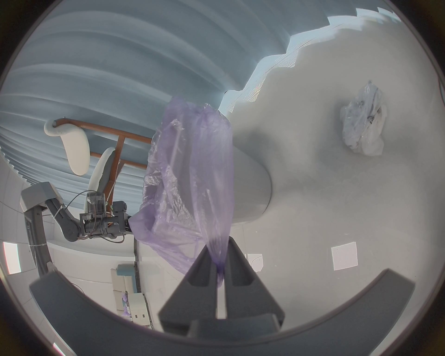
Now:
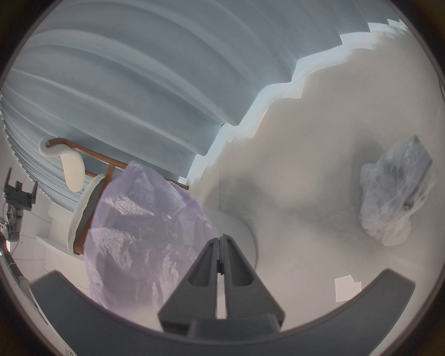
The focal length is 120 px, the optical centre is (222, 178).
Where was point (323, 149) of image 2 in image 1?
[312, 101]
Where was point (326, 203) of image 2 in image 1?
[318, 136]
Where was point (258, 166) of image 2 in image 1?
[262, 119]
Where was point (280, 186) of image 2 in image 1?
[282, 130]
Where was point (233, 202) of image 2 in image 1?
[244, 150]
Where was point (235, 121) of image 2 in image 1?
[240, 86]
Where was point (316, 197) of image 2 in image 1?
[310, 133]
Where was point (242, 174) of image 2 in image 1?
[250, 128]
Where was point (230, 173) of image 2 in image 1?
[238, 130]
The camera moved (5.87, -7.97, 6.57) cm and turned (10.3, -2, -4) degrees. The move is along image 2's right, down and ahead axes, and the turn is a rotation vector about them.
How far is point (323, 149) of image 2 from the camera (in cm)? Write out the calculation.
In image 1: (312, 101)
Lens distortion: too large to triangulate
Depth ≈ 18.4 cm
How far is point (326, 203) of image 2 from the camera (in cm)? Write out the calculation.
In image 1: (318, 136)
Lens distortion: too large to triangulate
Depth ≈ 15.2 cm
